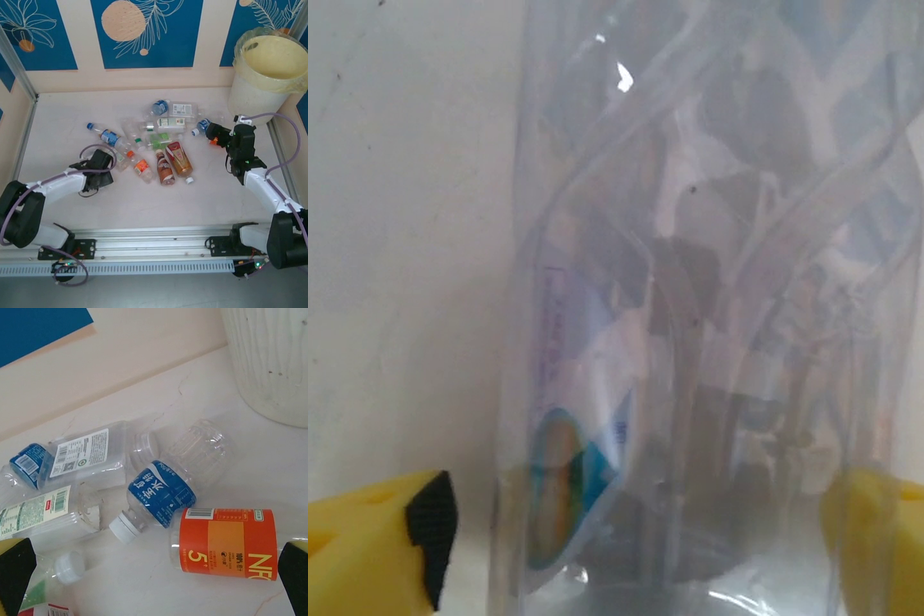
<question>Compute the depth of the spot at (892, 42) in camera coordinates. No need to be exact.</question>
<answer>Around 10 centimeters.</answer>
<question>From where this photo was taken, how far away is the spot at (488, 502)? No need to be exact.</question>
<answer>Around 10 centimeters.</answer>
<question>how far apart the spot at (837, 256) and the spot at (892, 42)
No need to be exact.</question>
<answer>Around 4 centimeters.</answer>
<question>From where this photo was taken, how far away is the spot at (902, 69)? No need to be exact.</question>
<answer>Around 10 centimeters.</answer>
<question>Camera-to-spot at (817, 318) range? No need to be exact.</question>
<answer>Around 10 centimeters.</answer>
<question>Under 5 centimeters from the camera, the spot at (837, 256)? True or false?</question>
<answer>False.</answer>
<question>From this vantage point, how far off is the spot at (379, 266)? No need to be exact.</question>
<answer>Around 10 centimeters.</answer>
